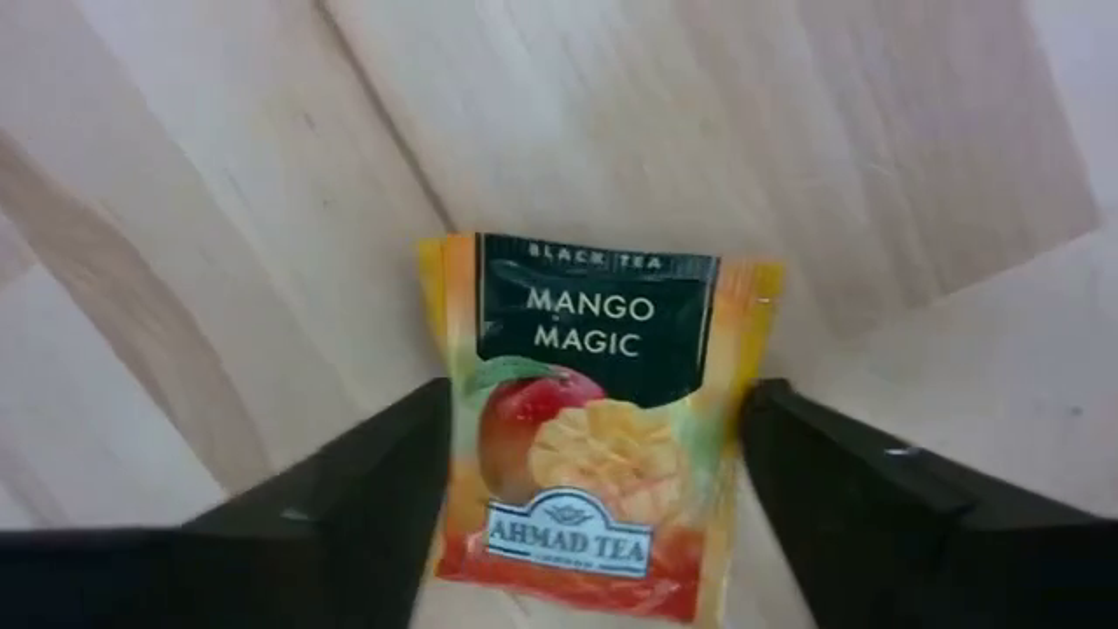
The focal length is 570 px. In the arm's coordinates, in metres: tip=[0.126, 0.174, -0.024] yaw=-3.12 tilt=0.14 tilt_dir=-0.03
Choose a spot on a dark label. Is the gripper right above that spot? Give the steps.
Dark label: pixel (600, 311)
Where the gripper would land: (611, 406)
Gap right in the picture ≈ -0.001 m
Gap up in the picture ≈ 0.026 m
Picture right, in the arm's axes = (cos(yaw), sin(yaw)) = (cos(-3.12), sin(-3.12)) = (-1.000, -0.022)
Picture up, in the arm's axes = (-sin(yaw), cos(yaw)) = (0.022, -1.000)
Move = gap right × picture right + gap up × picture up = -0.001 × (-1.000, -0.022) + 0.026 × (0.022, -1.000) = (0.002, -0.026) m
Goal = tip + move = (0.126, 0.174) + (0.002, -0.026) = (0.128, 0.148) m
Length of the move = √(0.002² + (-0.026)²) = 0.026 m
Lined up (within 0.02 m)? 0.026 ≥ 0.02, so no
